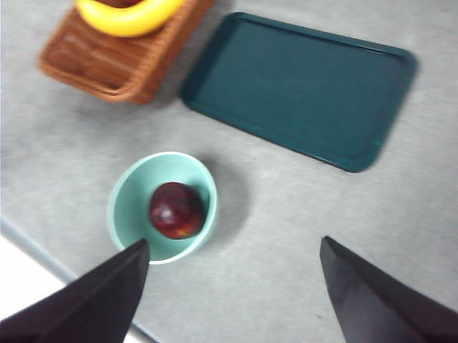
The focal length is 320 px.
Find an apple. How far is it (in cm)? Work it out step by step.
Position in the image: (177, 214)
Edges: (177, 182), (177, 239)
Size in pixels = 239 - 182 = 57 px
True size ≈ 6.0 cm
Distance from the camera = focal length × true size / size in pixels = 320 × 6.0 / 57 = 33.7 cm
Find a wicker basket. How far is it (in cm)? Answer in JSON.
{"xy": [117, 69], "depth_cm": 48.5}
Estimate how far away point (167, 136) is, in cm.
43.2
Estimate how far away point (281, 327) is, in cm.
31.7
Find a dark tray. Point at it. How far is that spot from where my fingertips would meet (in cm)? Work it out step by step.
Where the fingertips would meet: at (237, 247), depth ≈ 12.3 cm
Dark tray: at (318, 93), depth ≈ 39.2 cm
Forward = object depth - fingertip depth = 39.2 - 12.3 = 26.9 cm
Right of the fingertips ≈ 10.1 cm
Down from the fingertips ≈ -12.4 cm
Total distance = √(forward² + right² + down²) = √(26.9² + 10.1² + (-12.4)²) = 31.3 cm
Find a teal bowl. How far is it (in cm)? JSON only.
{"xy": [129, 224], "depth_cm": 35.6}
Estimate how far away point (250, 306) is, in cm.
33.1
